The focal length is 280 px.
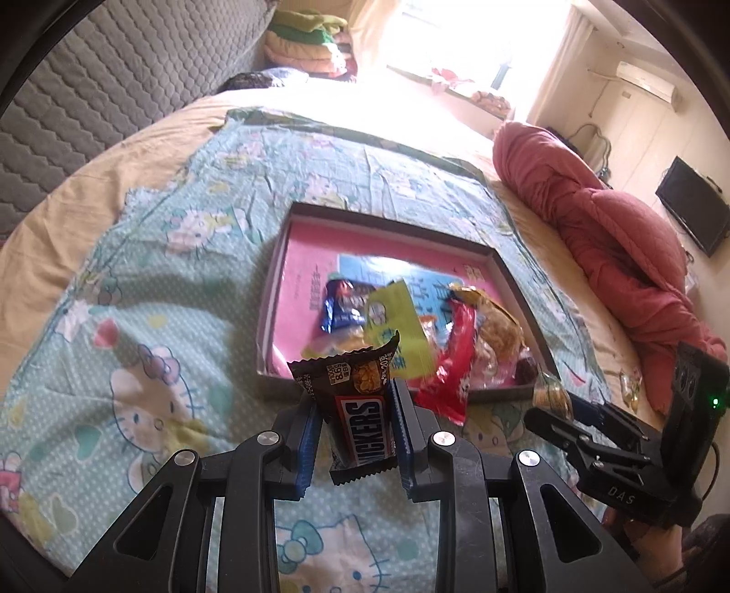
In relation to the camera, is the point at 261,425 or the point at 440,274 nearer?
the point at 261,425

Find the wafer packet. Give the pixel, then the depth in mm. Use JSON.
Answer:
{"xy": [550, 392], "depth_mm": 157}

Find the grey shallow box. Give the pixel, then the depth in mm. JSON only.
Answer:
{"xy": [273, 292], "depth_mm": 239}

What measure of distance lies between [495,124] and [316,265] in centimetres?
312.4

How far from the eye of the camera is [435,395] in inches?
7.17

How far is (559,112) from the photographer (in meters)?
1.87

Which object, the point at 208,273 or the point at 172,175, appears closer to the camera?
the point at 208,273

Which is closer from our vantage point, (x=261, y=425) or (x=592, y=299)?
(x=261, y=425)

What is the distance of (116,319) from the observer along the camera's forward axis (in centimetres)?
17.2

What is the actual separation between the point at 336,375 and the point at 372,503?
12.3 cm

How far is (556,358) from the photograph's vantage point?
0.33 metres

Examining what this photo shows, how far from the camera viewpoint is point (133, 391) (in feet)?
0.48

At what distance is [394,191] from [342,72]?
1554mm

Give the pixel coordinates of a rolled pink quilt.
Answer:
(616, 255)

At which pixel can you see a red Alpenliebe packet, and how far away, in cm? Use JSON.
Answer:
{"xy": [448, 365], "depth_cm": 19.1}

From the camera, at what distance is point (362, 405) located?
10.5 cm

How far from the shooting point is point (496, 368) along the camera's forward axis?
23.7cm

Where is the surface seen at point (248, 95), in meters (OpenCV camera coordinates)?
(-0.362, -0.712, 0.665)

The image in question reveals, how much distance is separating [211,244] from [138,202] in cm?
14.5

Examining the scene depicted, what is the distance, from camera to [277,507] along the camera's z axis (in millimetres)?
140

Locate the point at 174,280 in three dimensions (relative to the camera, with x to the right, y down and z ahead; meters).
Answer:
(-0.171, -0.030, 0.218)
